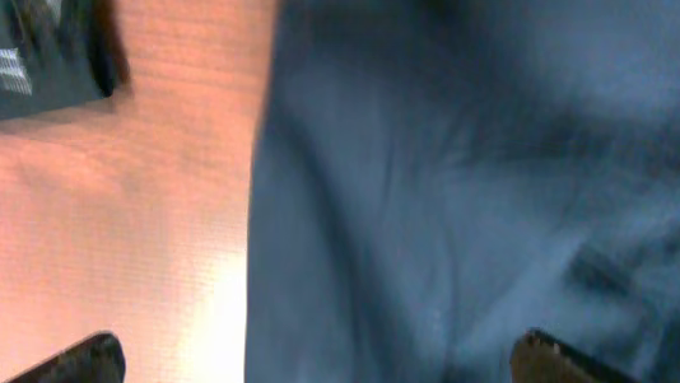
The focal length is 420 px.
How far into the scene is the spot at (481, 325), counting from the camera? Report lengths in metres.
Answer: Approximately 0.231 m.
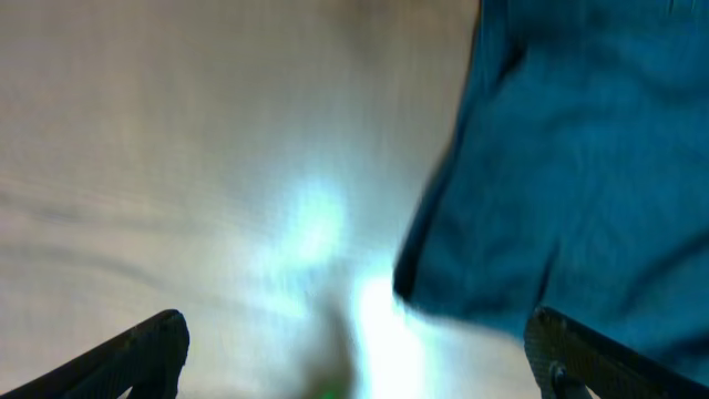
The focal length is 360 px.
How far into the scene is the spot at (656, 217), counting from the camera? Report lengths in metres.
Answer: Approximately 0.262 m.
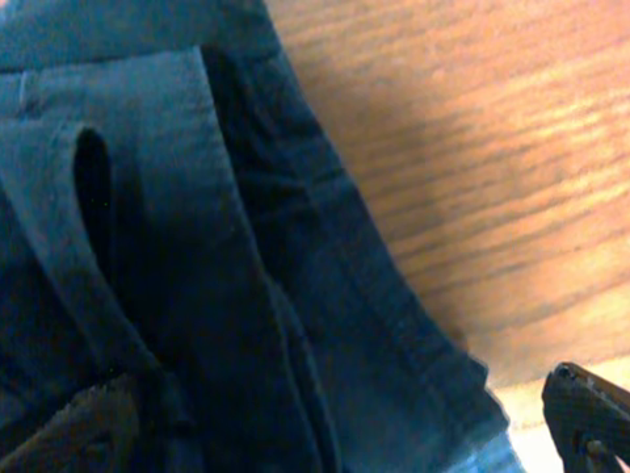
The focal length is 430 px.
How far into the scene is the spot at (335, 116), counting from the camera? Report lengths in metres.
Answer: Approximately 0.141 m.
